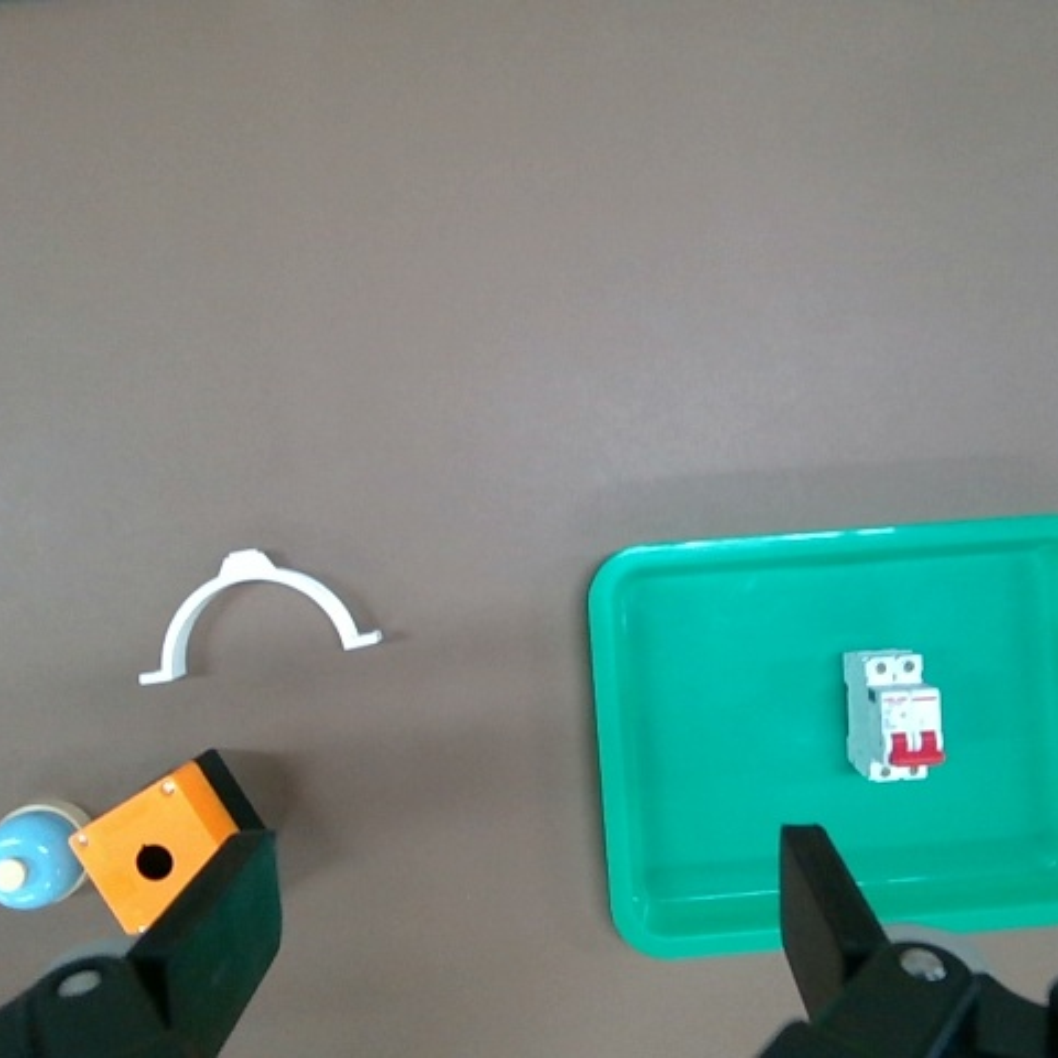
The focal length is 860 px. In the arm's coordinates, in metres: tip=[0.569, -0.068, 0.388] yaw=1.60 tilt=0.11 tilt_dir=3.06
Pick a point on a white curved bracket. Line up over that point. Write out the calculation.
White curved bracket: at (243, 567)
Where the gripper would land: (555, 620)
Offset right in the picture ≈ -0.195 m
Offset up in the picture ≈ 0.038 m
Picture right, in the arm's axes = (cos(yaw), sin(yaw)) = (cos(1.60), sin(1.60)) = (-0.029, 1.000)
Picture up, in the arm's axes = (-sin(yaw), cos(yaw)) = (-1.000, -0.029)
Move = offset right × picture right + offset up × picture up = -0.195 × (-0.029, 1.000) + 0.038 × (-1.000, -0.029) = (-0.032, -0.196) m
Goal = tip + move = (0.569, -0.068) + (-0.032, -0.196) = (0.537, -0.264) m
Distance to move = √((-0.032)² + (-0.196)²) = 0.199 m
Lined up to begin with (within 0.02 m)? 0.199 ≥ 0.02, so no
